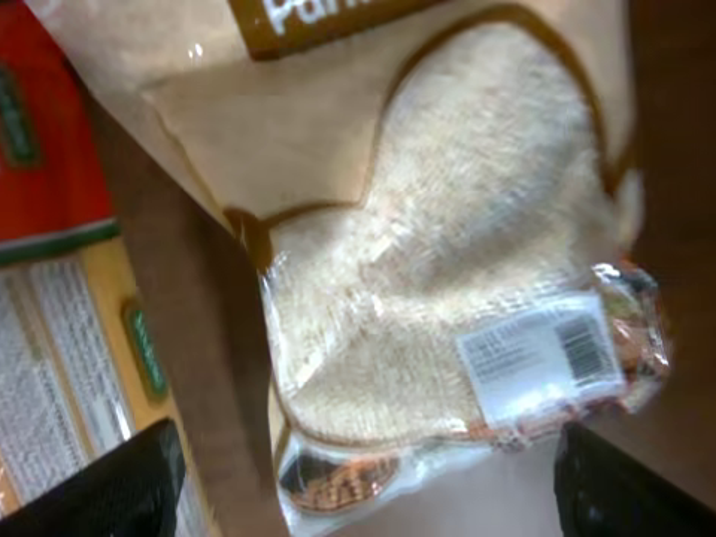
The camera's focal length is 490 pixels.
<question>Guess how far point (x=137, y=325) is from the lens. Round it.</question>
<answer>14 cm</answer>
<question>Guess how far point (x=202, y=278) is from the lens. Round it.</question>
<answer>16 cm</answer>
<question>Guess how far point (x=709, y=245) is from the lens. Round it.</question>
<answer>21 cm</answer>
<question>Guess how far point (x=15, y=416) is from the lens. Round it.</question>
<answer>13 cm</answer>
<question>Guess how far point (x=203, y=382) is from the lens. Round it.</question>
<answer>17 cm</answer>
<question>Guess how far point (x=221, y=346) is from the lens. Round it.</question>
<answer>17 cm</answer>
